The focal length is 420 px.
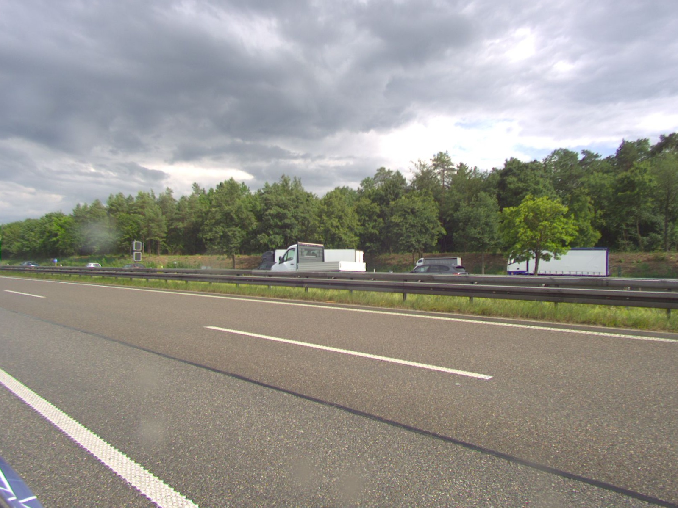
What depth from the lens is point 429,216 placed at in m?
62.4

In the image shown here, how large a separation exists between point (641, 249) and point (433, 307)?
207 feet

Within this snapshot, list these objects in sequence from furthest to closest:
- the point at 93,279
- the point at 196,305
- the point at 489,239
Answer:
the point at 489,239, the point at 93,279, the point at 196,305

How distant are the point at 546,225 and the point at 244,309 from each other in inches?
1229

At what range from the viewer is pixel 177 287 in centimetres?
1929

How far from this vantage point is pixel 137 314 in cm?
1121

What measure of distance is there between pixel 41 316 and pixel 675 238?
77.1 metres

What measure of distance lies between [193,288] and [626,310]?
15577 millimetres

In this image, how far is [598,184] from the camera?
61.5m

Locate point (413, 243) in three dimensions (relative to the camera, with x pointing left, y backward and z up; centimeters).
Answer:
(-1055, -6029, 147)

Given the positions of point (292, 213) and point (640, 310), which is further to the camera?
point (292, 213)

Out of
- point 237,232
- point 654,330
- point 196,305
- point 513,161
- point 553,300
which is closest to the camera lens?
point 654,330

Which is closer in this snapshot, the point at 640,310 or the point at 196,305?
the point at 640,310

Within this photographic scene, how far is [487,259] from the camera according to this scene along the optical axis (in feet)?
220

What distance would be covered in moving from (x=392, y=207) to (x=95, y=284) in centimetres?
4601

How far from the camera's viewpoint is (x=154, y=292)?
18.4 m

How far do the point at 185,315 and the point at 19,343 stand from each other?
3.95 metres

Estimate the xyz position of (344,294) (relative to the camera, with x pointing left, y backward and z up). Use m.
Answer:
(-0.17, -13.20, -1.22)

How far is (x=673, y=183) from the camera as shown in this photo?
5951 centimetres

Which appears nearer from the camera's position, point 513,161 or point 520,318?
point 520,318

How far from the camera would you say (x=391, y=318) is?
9864mm

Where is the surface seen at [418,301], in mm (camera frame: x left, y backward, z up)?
(-2189, -11755, -1268)

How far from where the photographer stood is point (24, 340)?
7.78 m
